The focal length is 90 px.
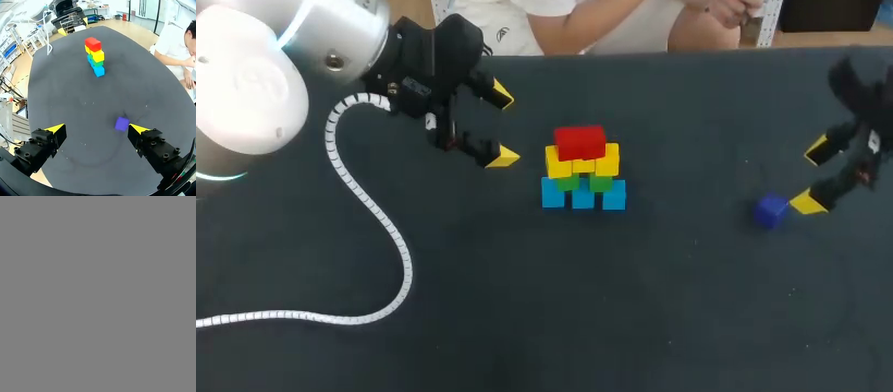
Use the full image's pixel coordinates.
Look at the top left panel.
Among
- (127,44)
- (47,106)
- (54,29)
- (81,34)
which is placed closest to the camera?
(47,106)

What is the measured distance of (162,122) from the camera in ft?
0.702

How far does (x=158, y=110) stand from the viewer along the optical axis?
9.17 inches

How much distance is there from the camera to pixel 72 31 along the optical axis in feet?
7.201

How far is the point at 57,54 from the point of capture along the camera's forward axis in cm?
42.9

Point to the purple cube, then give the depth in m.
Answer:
(122,123), 0.202 m

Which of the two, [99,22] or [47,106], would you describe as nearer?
[47,106]

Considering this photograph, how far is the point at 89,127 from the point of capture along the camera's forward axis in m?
0.236

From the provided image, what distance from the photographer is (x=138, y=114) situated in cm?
23.7

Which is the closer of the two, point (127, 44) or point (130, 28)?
point (127, 44)

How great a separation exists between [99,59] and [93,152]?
28.0cm

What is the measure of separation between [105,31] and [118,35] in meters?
0.126

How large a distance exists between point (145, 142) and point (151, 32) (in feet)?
13.009

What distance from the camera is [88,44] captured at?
0.824 feet

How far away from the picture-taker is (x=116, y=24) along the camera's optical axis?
8.172 ft

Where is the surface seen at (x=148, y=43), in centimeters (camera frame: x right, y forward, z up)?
(136.0, 169.9, 145.7)

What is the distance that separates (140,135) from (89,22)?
4.283 metres

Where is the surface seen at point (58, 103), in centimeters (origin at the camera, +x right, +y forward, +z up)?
(-13.6, 28.0, -1.9)
